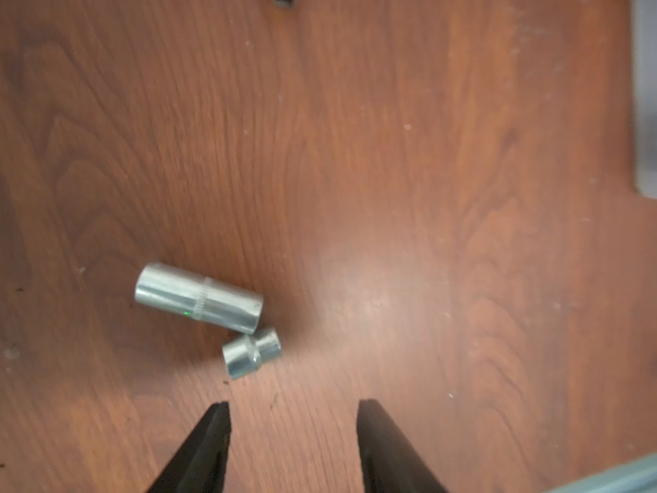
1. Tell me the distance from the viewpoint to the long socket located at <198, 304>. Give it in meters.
0.102 m.
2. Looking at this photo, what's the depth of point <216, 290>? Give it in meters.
0.106 m.
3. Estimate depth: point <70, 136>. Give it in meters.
0.094 m.
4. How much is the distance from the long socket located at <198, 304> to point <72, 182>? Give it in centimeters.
6.6 cm.
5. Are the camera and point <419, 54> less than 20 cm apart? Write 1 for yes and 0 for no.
1
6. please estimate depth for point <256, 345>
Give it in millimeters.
116 mm.
